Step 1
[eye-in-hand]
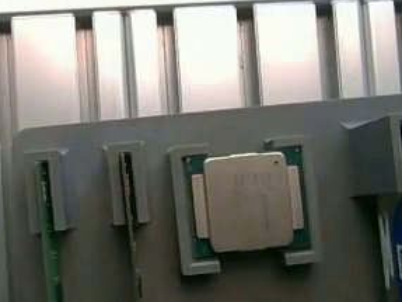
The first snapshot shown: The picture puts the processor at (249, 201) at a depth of 0.252 m.
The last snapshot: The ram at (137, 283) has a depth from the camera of 0.238 m.
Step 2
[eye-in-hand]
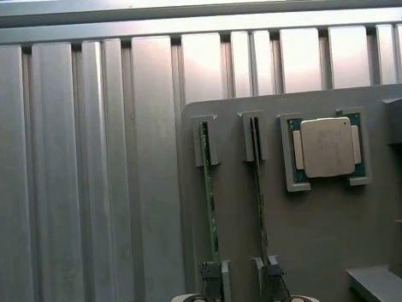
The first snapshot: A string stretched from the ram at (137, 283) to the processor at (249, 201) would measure 0.062 m.
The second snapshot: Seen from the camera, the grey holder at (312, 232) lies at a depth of 0.254 m.
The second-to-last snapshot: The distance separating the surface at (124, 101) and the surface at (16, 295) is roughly 0.107 m.
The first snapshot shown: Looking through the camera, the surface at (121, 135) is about 0.262 m away.
